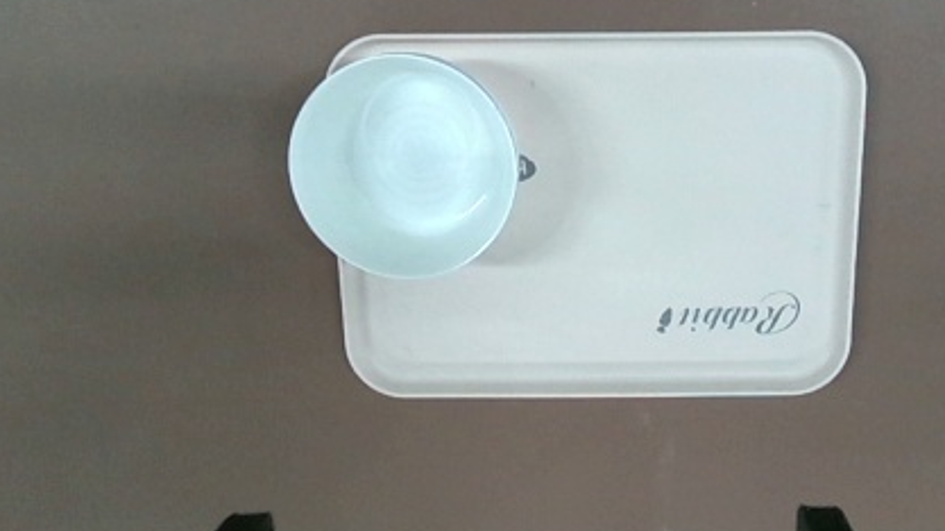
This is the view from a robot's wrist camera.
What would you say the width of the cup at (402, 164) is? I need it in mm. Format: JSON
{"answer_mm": 117}
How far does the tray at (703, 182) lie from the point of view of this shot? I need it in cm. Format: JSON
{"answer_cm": 52}
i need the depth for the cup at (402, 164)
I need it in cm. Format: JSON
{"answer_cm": 50}
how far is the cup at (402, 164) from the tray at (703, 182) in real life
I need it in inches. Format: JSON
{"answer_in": 7}
